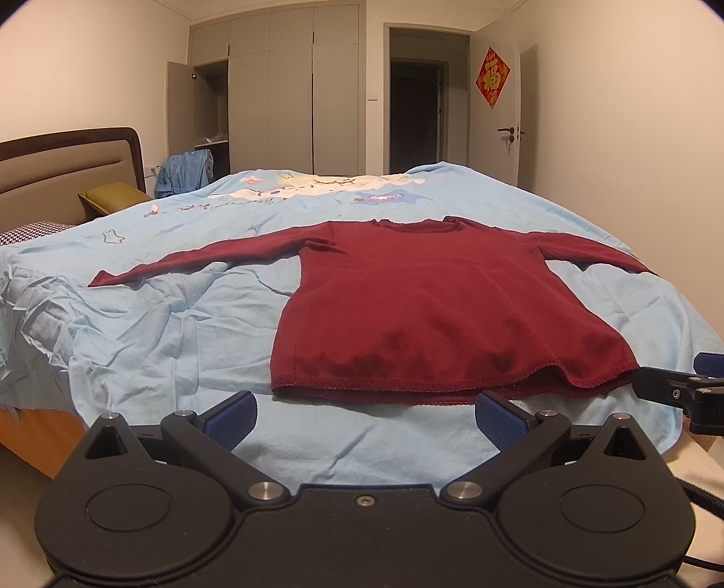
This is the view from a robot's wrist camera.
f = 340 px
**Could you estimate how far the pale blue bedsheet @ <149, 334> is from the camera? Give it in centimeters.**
31

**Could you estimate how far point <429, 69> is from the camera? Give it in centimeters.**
368

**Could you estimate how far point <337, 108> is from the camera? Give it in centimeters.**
270

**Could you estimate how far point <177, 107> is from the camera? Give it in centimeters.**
242

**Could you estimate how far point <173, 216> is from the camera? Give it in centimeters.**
94

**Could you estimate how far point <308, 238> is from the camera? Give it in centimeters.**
60

